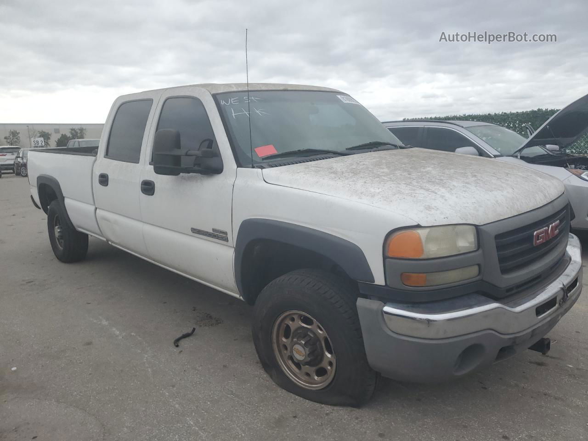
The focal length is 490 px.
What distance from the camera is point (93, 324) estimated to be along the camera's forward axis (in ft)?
13.6

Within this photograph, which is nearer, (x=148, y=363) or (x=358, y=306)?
(x=358, y=306)

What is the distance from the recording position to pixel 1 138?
7388cm

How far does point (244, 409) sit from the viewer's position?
2.82m

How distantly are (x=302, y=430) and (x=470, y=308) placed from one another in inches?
43.5

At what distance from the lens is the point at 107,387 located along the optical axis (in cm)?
312

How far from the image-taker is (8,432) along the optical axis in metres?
2.68

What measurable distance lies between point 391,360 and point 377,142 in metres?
1.93

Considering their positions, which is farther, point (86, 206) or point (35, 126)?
point (35, 126)

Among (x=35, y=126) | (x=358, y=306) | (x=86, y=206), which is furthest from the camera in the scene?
(x=35, y=126)

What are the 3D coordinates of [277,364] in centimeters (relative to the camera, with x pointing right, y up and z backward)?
(-10, -87, -297)

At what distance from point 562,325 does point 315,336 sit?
7.59ft

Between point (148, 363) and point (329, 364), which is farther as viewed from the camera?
point (148, 363)

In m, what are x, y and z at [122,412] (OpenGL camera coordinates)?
(-0.99, -1.12, -2.84)

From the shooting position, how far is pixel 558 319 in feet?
9.08

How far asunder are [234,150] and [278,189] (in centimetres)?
57

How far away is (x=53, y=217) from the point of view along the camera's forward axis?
6000 mm

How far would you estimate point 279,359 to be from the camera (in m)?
2.96

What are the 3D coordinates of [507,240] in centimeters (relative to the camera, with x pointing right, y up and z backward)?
(108, -10, -246)

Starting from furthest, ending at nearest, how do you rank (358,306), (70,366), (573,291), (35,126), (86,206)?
(35,126), (86,206), (70,366), (573,291), (358,306)

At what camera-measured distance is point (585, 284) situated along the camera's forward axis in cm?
477

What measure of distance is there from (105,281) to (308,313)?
11.1 ft

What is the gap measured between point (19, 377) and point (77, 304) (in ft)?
4.58
